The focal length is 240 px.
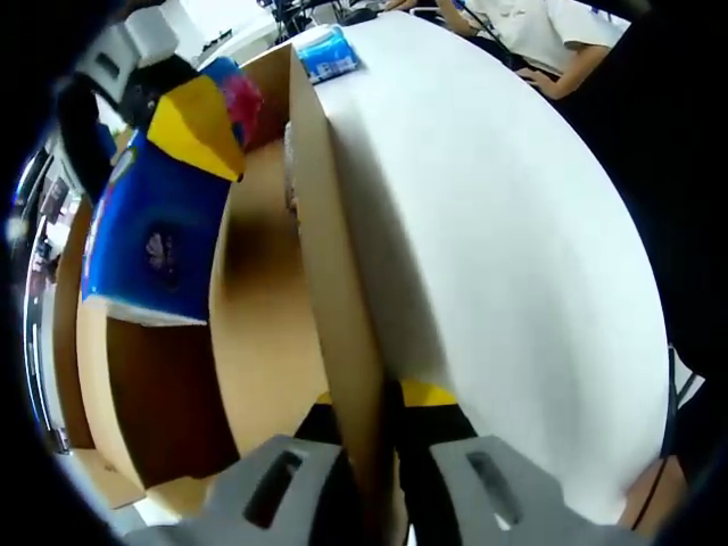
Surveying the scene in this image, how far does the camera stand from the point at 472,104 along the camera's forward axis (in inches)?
6.89

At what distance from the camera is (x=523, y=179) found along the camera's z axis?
14.6cm

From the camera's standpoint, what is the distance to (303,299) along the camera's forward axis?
0.149 m

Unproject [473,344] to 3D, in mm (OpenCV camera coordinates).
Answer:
(55, 39, 125)

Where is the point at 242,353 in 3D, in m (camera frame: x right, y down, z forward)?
(-0.097, 0.056, 0.147)

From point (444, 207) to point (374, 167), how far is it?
62 mm

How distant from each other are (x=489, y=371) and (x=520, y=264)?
0.068m

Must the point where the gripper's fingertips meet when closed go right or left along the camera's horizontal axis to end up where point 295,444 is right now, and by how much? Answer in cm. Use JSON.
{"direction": "left", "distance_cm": 2.1}

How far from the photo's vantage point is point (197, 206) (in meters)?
0.084

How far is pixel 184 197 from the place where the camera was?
7.6 cm

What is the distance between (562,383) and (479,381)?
0.199 ft

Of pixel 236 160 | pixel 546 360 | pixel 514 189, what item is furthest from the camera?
pixel 514 189

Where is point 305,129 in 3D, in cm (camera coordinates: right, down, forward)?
(-3.7, -7.5, 10.2)

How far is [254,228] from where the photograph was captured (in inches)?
6.78

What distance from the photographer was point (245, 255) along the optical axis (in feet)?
0.548

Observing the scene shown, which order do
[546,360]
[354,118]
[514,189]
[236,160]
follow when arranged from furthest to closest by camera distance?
[354,118] > [514,189] > [546,360] > [236,160]

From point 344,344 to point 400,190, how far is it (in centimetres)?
12.0

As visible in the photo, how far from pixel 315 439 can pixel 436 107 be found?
252mm

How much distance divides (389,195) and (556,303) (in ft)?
0.442

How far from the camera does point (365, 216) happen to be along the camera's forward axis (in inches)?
6.26

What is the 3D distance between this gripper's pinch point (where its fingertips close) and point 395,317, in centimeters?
3.2

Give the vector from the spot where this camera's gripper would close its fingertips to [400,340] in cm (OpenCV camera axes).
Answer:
(1.6, -1.3, 0.9)

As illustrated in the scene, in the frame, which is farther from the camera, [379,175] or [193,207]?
[379,175]

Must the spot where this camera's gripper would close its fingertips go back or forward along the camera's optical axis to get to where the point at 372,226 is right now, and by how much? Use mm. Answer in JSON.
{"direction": "forward", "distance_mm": 32}

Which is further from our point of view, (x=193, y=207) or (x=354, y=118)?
(x=354, y=118)

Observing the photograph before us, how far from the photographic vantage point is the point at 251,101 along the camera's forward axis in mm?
91
